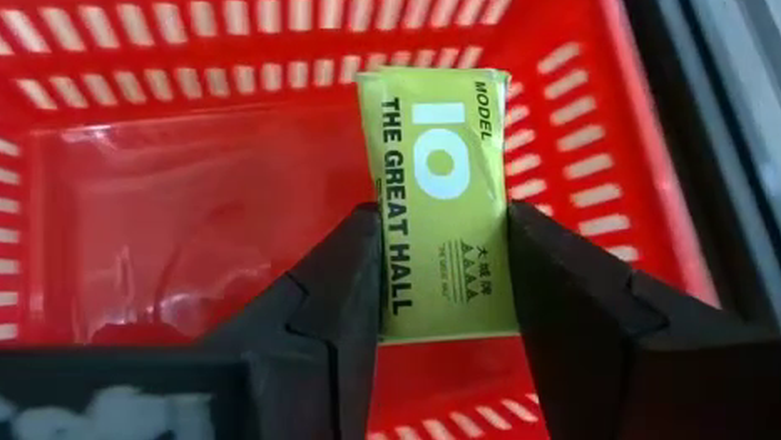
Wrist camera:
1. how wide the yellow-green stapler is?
2.4 cm
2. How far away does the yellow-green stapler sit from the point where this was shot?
10.4 cm
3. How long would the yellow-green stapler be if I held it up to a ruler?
5.3 cm
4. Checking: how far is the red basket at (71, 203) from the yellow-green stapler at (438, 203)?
9.8 cm
